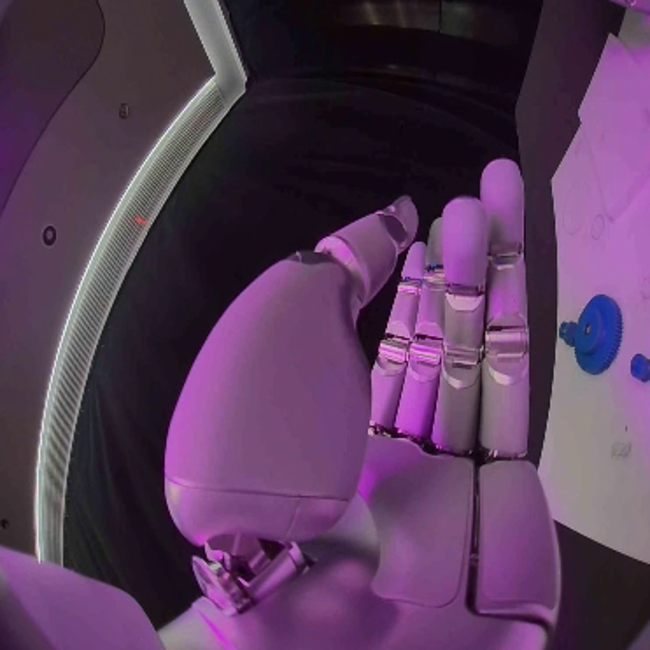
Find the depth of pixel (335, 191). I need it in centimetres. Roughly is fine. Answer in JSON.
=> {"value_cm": 80}
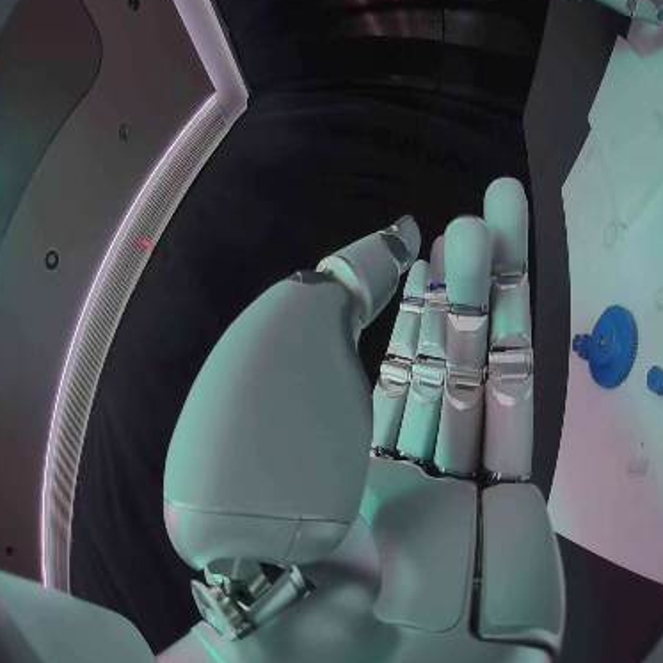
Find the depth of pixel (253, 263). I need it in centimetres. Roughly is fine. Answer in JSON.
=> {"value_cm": 92}
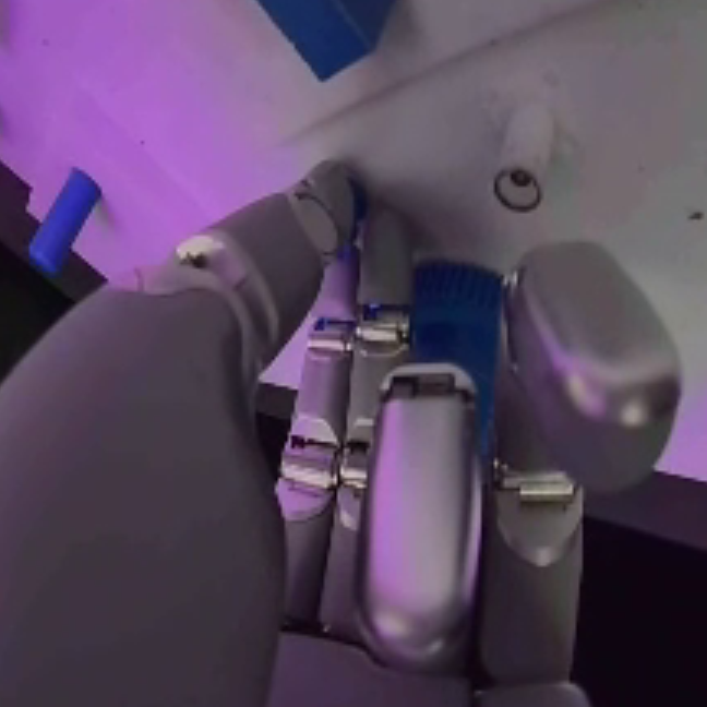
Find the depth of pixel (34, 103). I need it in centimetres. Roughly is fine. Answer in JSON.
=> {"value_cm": 14}
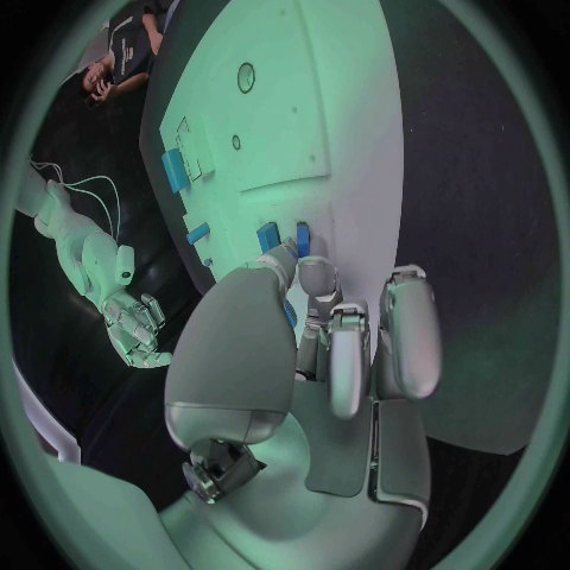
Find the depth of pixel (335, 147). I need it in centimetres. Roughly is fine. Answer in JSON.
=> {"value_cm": 9}
